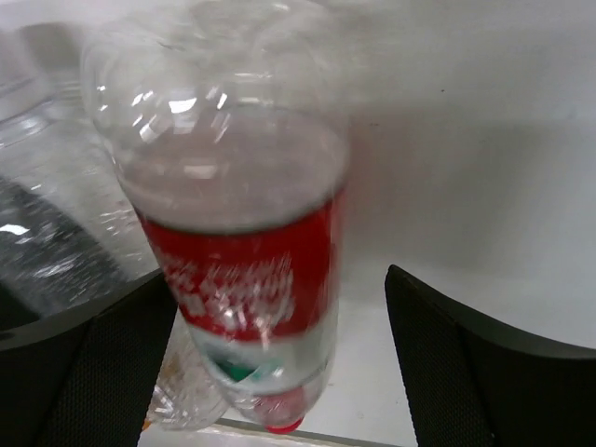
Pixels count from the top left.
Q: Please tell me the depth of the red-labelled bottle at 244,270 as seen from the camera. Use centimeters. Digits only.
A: 9
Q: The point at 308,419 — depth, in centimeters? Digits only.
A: 33
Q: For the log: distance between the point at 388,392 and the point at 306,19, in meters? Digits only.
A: 0.24
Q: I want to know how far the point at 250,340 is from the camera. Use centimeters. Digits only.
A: 12
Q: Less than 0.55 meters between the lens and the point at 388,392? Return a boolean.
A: true
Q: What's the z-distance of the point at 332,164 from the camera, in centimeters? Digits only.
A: 13
